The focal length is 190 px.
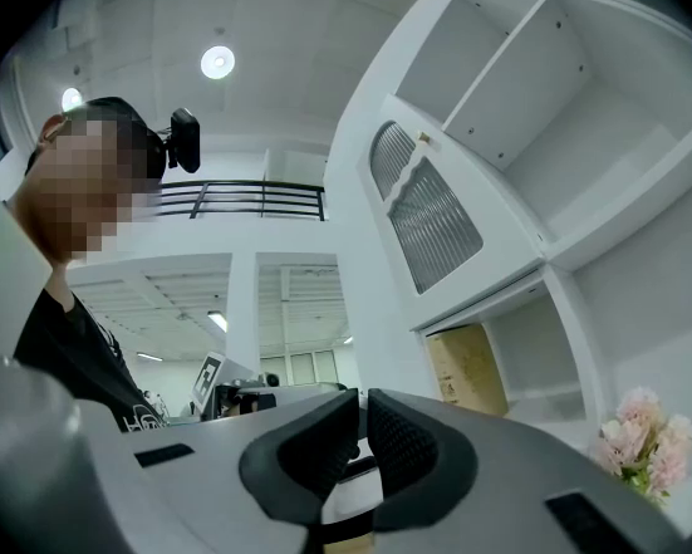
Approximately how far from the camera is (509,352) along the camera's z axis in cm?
36.9

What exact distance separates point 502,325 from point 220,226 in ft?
7.60

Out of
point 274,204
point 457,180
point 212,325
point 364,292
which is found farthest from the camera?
point 212,325

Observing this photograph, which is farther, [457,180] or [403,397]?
[457,180]

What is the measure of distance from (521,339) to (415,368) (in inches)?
22.69

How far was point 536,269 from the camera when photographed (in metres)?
0.18

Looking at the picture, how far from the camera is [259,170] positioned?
10.253ft

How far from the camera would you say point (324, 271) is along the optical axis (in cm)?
275.4

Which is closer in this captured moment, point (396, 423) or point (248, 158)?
point (396, 423)

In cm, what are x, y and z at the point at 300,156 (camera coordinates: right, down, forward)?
(-94.9, -247.8, 356.0)

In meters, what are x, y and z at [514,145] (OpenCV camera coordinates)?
(0.418, -0.351, 0.327)

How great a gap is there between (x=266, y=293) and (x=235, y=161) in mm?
2582

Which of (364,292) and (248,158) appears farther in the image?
(248,158)

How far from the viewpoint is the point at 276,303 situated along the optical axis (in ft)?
10.56

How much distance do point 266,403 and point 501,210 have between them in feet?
1.16

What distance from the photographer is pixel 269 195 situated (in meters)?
2.51

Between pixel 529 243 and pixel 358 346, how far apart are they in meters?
1.52

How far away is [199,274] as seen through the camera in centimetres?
230.8

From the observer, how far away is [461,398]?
28.2 centimetres

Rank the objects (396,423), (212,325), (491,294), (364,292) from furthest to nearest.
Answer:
(212,325)
(364,292)
(491,294)
(396,423)

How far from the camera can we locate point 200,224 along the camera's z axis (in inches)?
68.51

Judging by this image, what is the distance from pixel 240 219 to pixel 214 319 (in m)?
1.92

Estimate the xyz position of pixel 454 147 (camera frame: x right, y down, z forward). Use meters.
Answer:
(0.188, -0.238, 0.277)
